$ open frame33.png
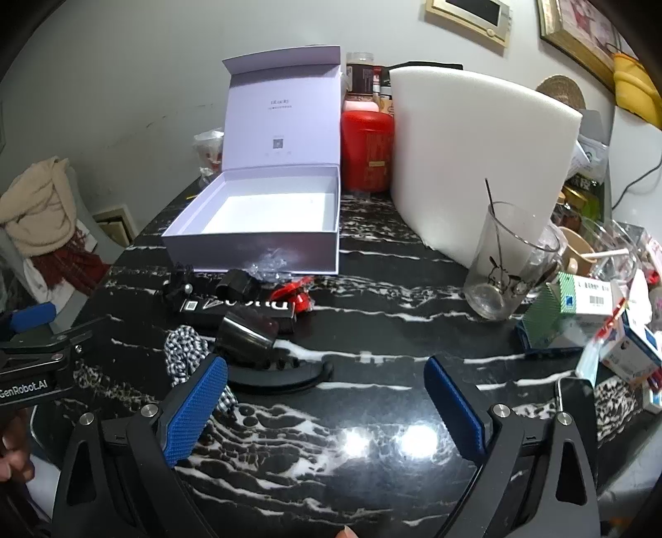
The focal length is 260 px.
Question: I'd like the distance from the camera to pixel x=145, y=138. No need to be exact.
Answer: 56 centimetres

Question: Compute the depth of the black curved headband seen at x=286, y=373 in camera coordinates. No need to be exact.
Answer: 21 centimetres

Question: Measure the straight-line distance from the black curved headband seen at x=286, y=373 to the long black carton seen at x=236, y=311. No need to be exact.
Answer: 7 centimetres

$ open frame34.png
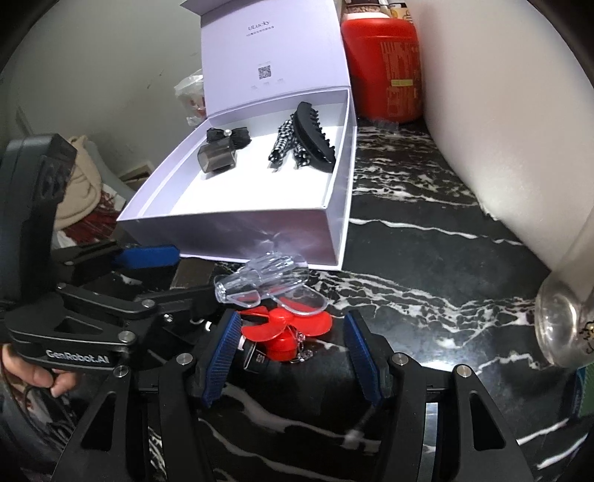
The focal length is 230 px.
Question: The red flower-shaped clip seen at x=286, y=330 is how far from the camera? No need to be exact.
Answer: 11 centimetres

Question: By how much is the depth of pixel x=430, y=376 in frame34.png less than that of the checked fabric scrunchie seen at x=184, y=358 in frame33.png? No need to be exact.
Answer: 14 centimetres

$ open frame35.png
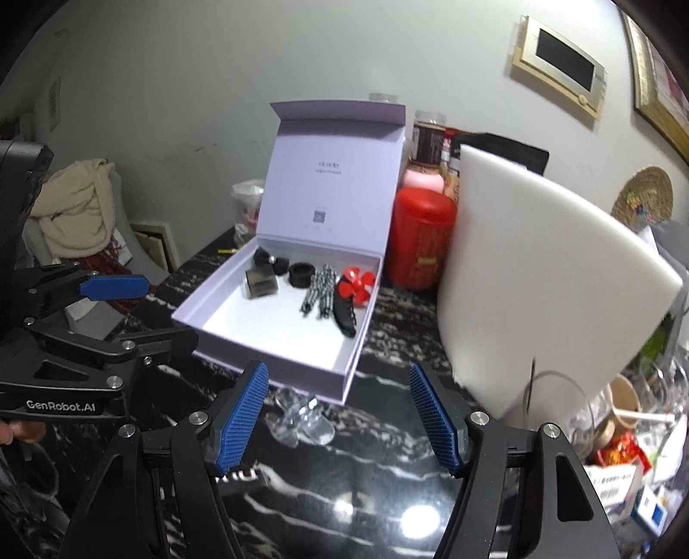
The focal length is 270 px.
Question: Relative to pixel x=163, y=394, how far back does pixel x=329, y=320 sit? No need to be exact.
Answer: 11 centimetres

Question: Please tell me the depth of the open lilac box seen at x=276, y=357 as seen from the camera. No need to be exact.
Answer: 25 centimetres

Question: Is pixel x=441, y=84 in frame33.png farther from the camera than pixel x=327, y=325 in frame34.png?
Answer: Yep

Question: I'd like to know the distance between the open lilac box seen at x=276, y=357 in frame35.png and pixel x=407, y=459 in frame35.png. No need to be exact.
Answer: 17 centimetres

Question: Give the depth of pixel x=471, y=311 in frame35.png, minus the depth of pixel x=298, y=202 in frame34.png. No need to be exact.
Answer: 8 centimetres

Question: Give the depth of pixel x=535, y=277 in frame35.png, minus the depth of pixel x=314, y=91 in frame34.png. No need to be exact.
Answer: -6 centimetres

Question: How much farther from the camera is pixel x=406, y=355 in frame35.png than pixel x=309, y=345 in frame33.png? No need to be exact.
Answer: 7 centimetres

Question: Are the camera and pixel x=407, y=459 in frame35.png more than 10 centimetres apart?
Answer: Yep

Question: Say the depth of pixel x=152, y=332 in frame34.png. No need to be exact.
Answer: 9 centimetres

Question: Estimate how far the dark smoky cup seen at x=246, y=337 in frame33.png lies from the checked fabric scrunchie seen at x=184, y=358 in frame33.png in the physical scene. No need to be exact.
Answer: 7 centimetres

